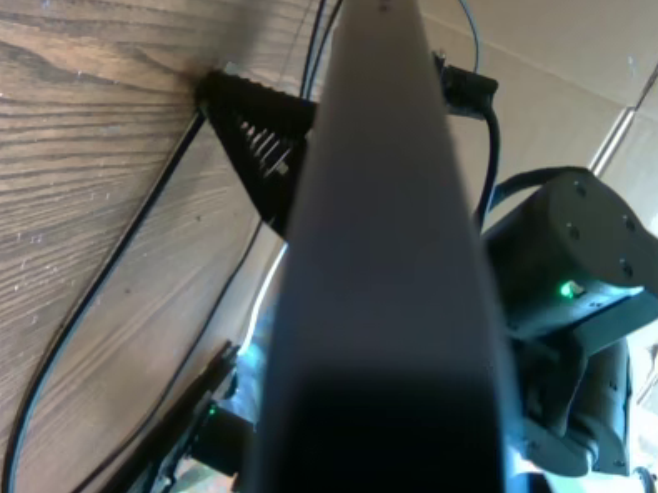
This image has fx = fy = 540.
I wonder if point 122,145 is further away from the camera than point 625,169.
no
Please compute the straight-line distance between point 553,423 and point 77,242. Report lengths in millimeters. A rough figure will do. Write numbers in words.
two hundred thirty-seven millimetres
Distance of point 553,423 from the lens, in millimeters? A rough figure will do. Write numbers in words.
two hundred sixty-one millimetres
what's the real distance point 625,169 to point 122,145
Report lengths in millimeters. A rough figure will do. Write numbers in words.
nine hundred seventy-three millimetres
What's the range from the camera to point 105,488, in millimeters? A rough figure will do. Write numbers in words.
four hundred fifty-two millimetres
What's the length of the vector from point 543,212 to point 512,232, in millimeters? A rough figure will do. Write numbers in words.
nineteen millimetres
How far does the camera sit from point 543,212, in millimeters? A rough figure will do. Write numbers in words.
two hundred seventeen millimetres
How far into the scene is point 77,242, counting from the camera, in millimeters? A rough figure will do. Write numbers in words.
two hundred thirty-six millimetres
